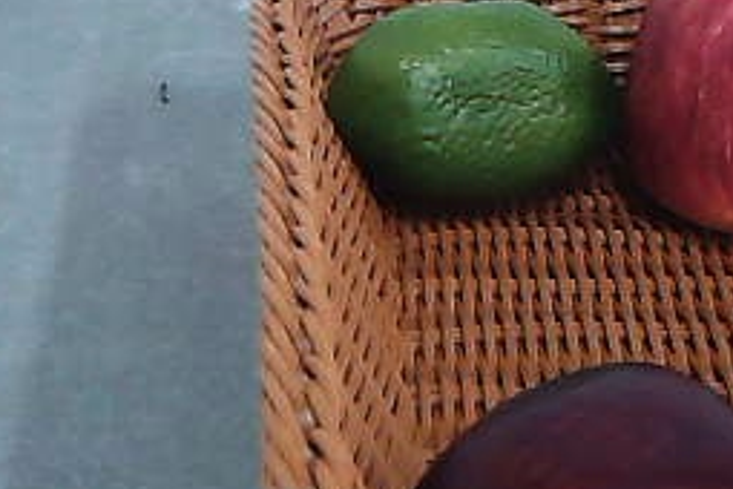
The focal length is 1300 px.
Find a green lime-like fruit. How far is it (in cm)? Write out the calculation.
Pixel: (461, 99)
Opposite edges: (469, 4), (469, 202)
Span in the image = 202 - 4 = 198 px
Actual span ≈ 5.6 cm
Distance = focal length × actual span / span in the image = 1300 × 5.6 / 198 = 36.8 cm
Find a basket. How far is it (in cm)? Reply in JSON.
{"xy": [403, 320], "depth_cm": 33.4}
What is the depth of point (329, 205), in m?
0.31
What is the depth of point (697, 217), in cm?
35.6
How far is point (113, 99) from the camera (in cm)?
46.8
